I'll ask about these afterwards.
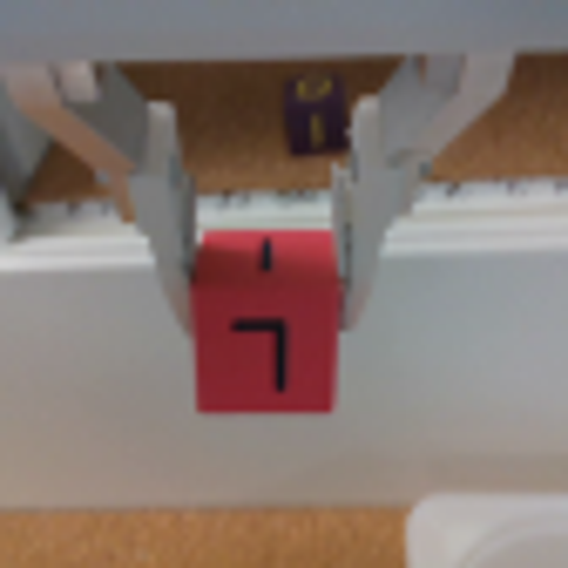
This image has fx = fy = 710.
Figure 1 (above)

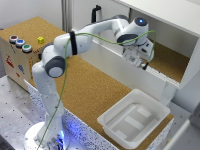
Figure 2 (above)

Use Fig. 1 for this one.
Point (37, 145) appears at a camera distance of 387 mm.
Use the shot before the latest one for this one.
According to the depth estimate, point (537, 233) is 347 mm from the camera.
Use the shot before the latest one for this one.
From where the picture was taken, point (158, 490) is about 506 mm away.
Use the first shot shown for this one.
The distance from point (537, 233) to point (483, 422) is 143 mm.
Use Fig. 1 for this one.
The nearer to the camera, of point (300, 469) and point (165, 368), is point (165, 368).
